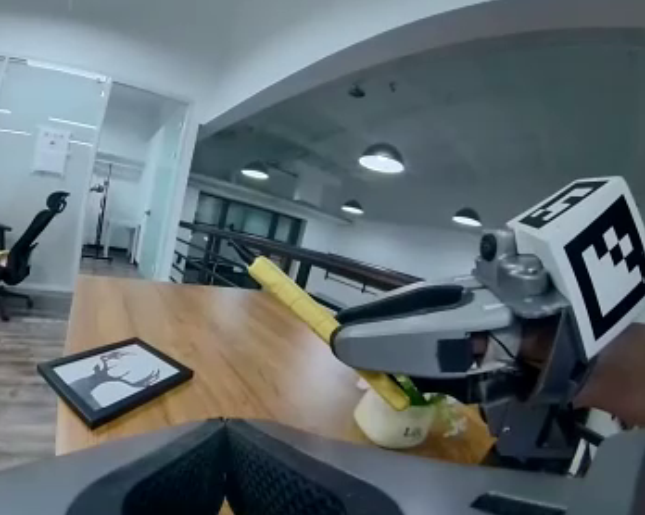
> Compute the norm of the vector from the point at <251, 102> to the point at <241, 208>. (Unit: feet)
11.8ft
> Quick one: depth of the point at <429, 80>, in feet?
10.7ft
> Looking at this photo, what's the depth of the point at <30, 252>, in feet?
4.8ft
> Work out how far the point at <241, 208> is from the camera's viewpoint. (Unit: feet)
19.8ft
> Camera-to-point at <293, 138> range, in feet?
18.3ft
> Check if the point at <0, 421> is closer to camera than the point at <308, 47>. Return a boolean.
true
